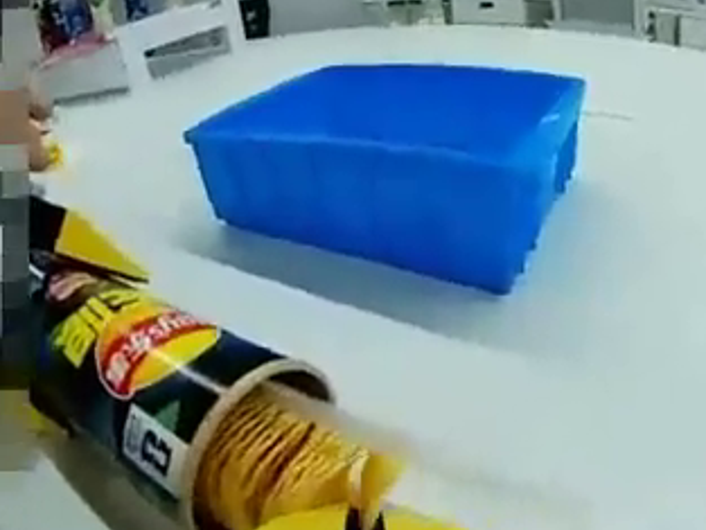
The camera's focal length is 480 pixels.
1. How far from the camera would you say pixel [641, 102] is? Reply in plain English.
Pixel [641, 102] lies at roughly 18.0 inches from the camera.
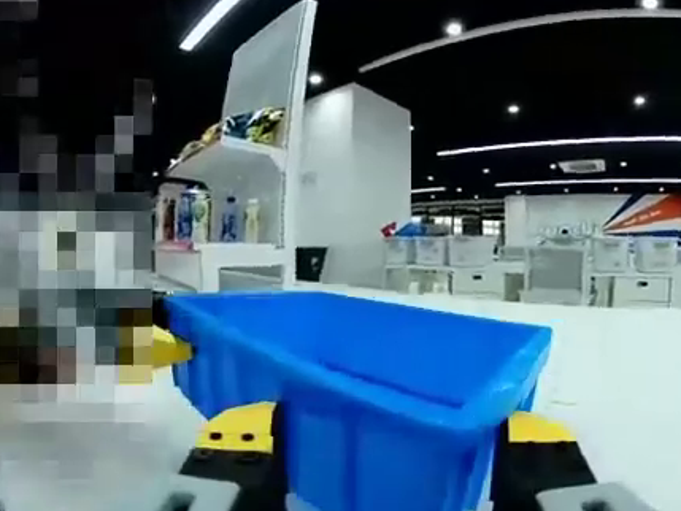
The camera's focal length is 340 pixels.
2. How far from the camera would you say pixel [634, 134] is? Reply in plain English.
Pixel [634, 134] lies at roughly 122.7 inches from the camera.
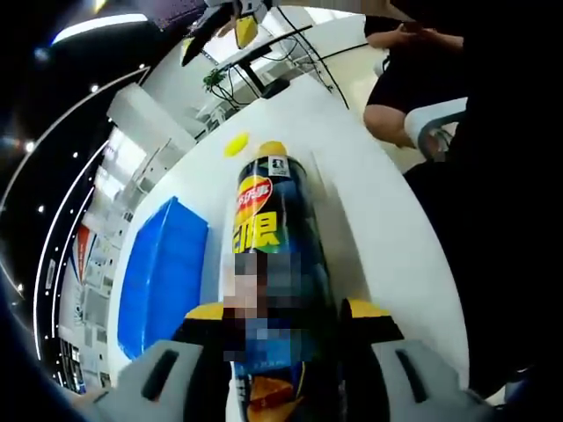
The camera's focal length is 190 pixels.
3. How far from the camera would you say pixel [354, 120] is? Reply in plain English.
Pixel [354, 120] lies at roughly 8.9 inches from the camera.
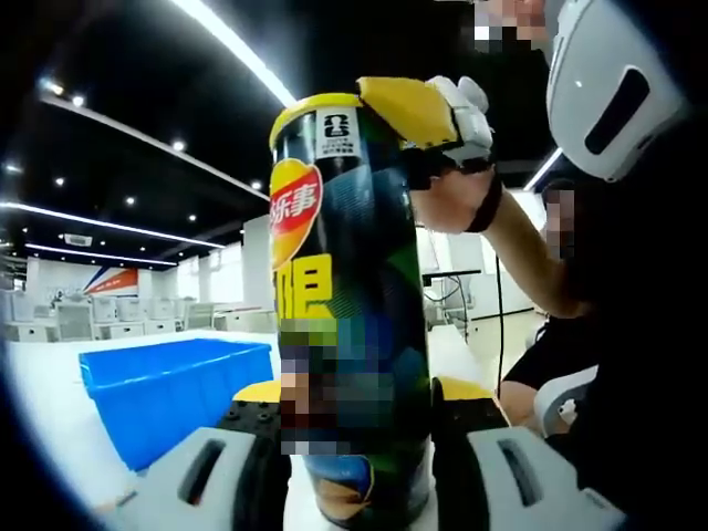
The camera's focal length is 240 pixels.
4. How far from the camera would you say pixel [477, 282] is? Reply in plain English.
Pixel [477, 282] lies at roughly 171.8 inches from the camera.
